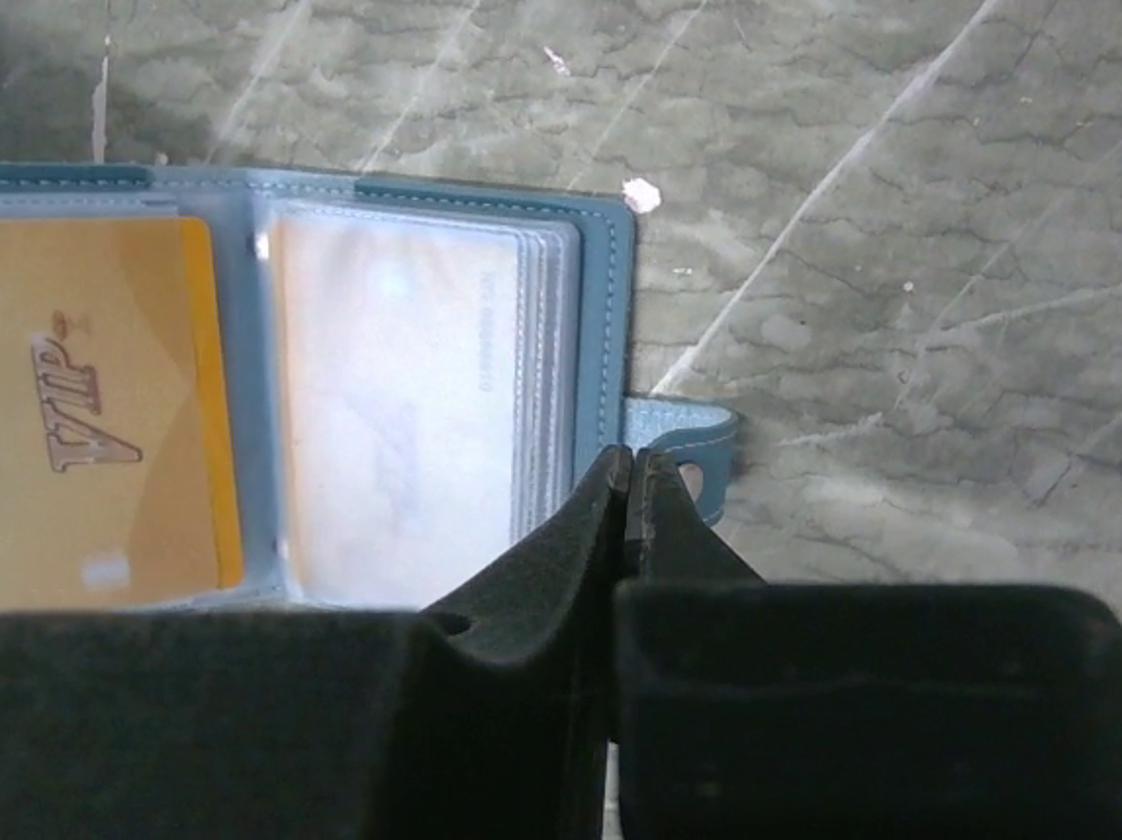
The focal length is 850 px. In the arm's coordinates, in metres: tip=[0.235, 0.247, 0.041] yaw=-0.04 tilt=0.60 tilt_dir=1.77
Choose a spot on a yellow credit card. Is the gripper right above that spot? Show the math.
Yellow credit card: pixel (42, 316)
Where the gripper would land: (669, 409)
Error right in the picture: about -0.112 m
Error up in the picture: about 0.025 m
Picture right, in the arm's axes = (cos(yaw), sin(yaw)) = (cos(-0.04), sin(-0.04)) = (0.999, -0.040)
Picture up, in the arm's axes = (-sin(yaw), cos(yaw)) = (0.040, 0.999)
Move = error right * picture right + error up * picture up = -0.112 * (0.999, -0.040) + 0.025 * (0.040, 0.999) = (-0.111, 0.029) m
Goal = tip + move = (0.235, 0.247) + (-0.111, 0.029) = (0.124, 0.276) m
Distance to move = sqrt((-0.111)^2 + 0.029^2) = 0.115 m
Lined up (within 0.02 m)? 0.115 >= 0.02, so no
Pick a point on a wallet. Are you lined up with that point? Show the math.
Wallet: pixel (220, 388)
Where the gripper would land: (669, 409)
Error right in the picture: about -0.092 m
Error up in the picture: about 0.005 m
Picture right, in the arm's axes = (cos(yaw), sin(yaw)) = (cos(-0.04), sin(-0.04)) = (0.999, -0.040)
Picture up, in the arm's axes = (-sin(yaw), cos(yaw)) = (0.040, 0.999)
Move = error right * picture right + error up * picture up = -0.092 * (0.999, -0.040) + 0.005 * (0.040, 0.999) = (-0.092, 0.009) m
Goal = tip + move = (0.235, 0.247) + (-0.092, 0.009) = (0.143, 0.256) m
Distance to move = sqrt((-0.092)^2 + 0.009^2) = 0.092 m
Lined up (within 0.02 m)? 0.092 >= 0.02, so no
